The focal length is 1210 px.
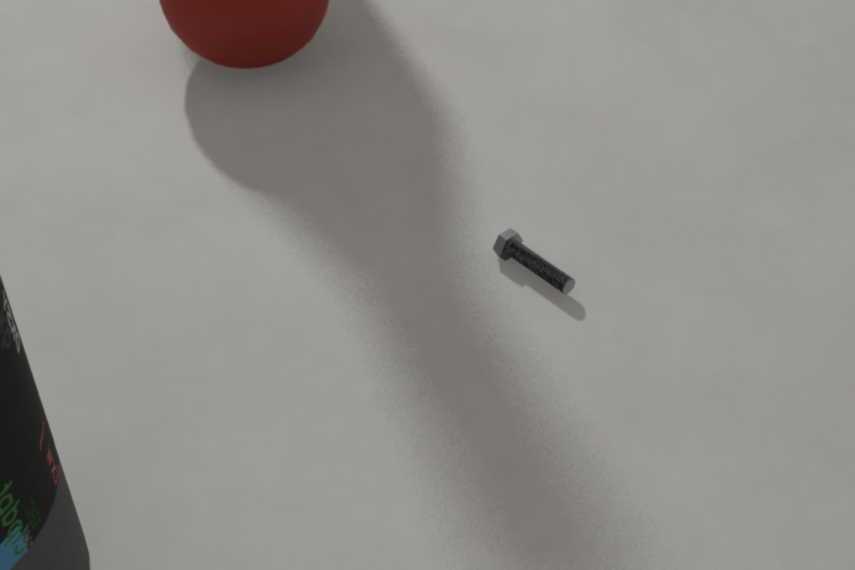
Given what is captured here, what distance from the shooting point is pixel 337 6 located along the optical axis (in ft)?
1.747

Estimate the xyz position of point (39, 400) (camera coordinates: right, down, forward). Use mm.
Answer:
(-90, 27, 282)

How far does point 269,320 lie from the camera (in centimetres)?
38.9

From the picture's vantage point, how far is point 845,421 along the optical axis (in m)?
0.357

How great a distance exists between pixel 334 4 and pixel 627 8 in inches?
5.07

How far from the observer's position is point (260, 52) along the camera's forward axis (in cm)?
47.0

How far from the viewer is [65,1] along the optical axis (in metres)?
0.536

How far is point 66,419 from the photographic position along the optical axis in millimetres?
358

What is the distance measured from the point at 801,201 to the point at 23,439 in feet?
0.935

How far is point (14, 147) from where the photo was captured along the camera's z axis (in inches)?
17.98

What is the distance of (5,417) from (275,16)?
0.244 m

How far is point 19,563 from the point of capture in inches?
10.84

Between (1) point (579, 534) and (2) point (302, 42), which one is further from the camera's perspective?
(2) point (302, 42)

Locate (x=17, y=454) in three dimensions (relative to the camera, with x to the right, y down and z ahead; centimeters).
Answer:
(-8.9, 3.7, 26.4)

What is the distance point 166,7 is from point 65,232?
4.13 inches

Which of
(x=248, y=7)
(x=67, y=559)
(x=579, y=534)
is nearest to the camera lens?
(x=67, y=559)

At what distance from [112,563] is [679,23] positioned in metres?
0.335

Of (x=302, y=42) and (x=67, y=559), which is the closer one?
(x=67, y=559)

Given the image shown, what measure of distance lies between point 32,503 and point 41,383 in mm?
100

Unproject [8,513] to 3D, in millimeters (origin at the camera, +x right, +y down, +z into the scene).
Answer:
(-92, 50, 266)

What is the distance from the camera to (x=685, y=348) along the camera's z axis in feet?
1.245

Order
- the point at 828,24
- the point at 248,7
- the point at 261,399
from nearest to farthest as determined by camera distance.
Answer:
the point at 261,399 < the point at 248,7 < the point at 828,24

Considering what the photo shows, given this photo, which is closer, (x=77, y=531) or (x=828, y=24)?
(x=77, y=531)
